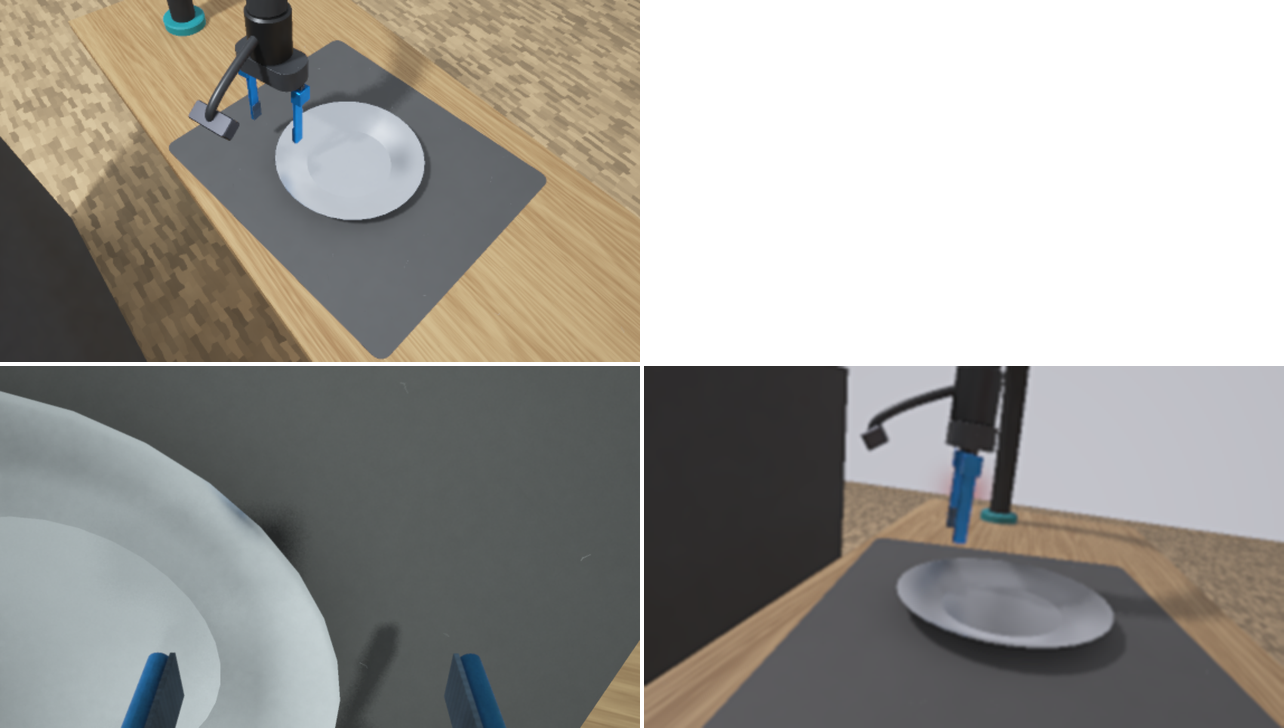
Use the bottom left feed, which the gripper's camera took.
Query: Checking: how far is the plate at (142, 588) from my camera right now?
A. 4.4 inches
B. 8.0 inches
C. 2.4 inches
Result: B
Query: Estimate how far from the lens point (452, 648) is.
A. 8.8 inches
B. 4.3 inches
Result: A
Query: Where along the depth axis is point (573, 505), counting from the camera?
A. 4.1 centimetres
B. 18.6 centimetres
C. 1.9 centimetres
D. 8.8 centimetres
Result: B
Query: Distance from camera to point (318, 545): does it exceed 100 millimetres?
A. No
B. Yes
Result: B
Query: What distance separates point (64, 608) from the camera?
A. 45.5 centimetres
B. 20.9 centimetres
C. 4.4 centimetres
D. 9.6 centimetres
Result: B
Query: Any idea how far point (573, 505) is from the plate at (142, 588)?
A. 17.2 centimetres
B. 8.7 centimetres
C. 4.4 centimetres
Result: A
